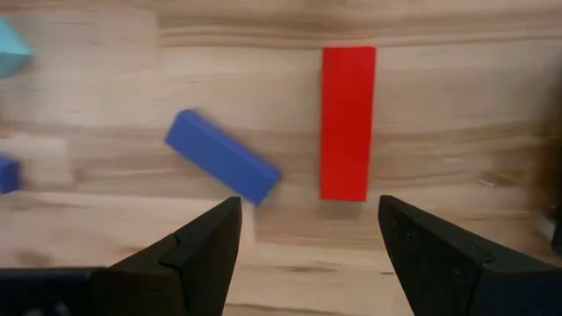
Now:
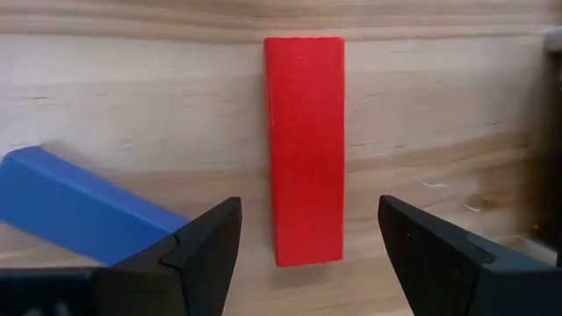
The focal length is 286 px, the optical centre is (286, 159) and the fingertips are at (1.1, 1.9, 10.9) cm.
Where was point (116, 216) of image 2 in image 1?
[232, 155]
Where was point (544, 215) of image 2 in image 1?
[559, 198]
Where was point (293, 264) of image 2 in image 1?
[332, 199]
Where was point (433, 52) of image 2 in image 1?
[457, 54]
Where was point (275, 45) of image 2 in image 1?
[328, 53]
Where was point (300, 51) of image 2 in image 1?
[345, 57]
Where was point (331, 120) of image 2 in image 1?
[363, 107]
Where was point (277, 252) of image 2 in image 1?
[321, 190]
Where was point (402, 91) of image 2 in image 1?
[428, 84]
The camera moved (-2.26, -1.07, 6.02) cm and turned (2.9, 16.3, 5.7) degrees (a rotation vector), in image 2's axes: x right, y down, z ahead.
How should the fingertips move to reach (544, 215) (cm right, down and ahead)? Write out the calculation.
In image 1: (559, 198)
Lens distortion: small
With the camera's turn undone = (559, 198) rotated by (-2.9, -16.3, -5.7) degrees = (438, 185)
Parallax in x = 438 − 544 = -106 px
Pixels from centre = 438 − 286 = 152 px
Depth = (focal length × move right − pixels from centre × move ahead) / parallax = (286 × (-2.26) − 152 × 6.02) / (-106) = (-646.36 − 915.04) / (-106) = -1561.4 / (-106) = 14.7 cm
Right of the camera = (x − centre x) × depth / focal length = (544 − 286) × 14.7 / 286 = 13.3 cm
Down from the camera = (y − centre y) × depth / focal length = (215 − 159) × 14.7 / 286 = 2.9 cm
Offset = (right, down, depth) − fingertips = (13.3, 2.9, 14.7) − (1.1, 1.9, 10.9) = (12.2, 1.0, 3.8) cm
Is that point where the fingertips would close? no
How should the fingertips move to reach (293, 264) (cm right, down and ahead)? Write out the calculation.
In image 1: (332, 199)
Lens distortion: small
With the camera's turn undone = (332, 199) rotated by (-2.9, -16.3, -5.7) degrees = (255, 213)
Parallax in y = 213 − 264 = -51 px
Pixels from centre = 213 − 159 = 54 px
Depth = (focal length × move down − pixels from centre × move ahead) / parallax = (286 × (-1.07) − 54 × 6.02) / (-51) = (-306.02 − 325.08) / (-51) = -631.1 / (-51) = 12.4 cm
Right of the camera = (x − centre x) × depth / focal length = (293 − 286) × 12.4 / 286 = 0.3 cm
Down from the camera = (y − centre y) × depth / focal length = (264 − 159) × 12.4 / 286 = 4.6 cm
Offset = (right, down, depth) − fingertips = (0.3, 4.6, 12.4) − (1.1, 1.9, 10.9) = (-0.8, 2.7, 1.5) cm
Is that point where the fingertips would close? no
